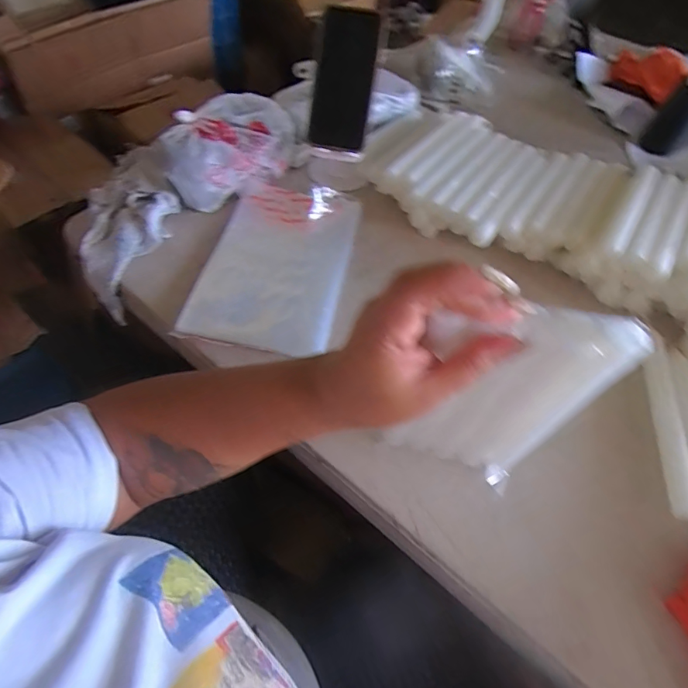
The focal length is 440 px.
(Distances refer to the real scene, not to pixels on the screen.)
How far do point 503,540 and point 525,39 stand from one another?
1.11m

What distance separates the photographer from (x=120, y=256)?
1.718 ft

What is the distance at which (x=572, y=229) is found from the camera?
524 millimetres

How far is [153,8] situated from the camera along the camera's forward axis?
1416mm

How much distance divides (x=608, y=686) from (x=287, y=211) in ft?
1.82

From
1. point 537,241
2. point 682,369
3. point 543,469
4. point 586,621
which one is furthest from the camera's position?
point 537,241

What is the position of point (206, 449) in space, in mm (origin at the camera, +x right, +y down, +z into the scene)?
(-93, 72, 299)

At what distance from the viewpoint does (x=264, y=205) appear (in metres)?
0.57

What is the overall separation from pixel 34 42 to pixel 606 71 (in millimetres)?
1762

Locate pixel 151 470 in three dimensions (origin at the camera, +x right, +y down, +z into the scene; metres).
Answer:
(-0.136, 0.089, 0.311)

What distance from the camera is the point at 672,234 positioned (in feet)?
1.61

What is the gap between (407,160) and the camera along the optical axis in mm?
590

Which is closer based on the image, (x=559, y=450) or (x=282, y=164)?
(x=559, y=450)

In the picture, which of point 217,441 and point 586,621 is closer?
point 217,441

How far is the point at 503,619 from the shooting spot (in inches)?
13.50

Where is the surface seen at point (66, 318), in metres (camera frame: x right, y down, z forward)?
(-0.672, -0.063, 1.066)

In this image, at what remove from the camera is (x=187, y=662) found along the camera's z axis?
218mm

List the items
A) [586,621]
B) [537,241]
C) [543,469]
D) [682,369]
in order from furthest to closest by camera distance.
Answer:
[537,241] → [682,369] → [543,469] → [586,621]

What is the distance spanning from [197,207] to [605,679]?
0.62 meters

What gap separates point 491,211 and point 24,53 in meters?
1.81

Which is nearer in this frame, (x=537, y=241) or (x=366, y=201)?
(x=537, y=241)

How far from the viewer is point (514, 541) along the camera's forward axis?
0.37 m

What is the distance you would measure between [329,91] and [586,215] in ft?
1.19
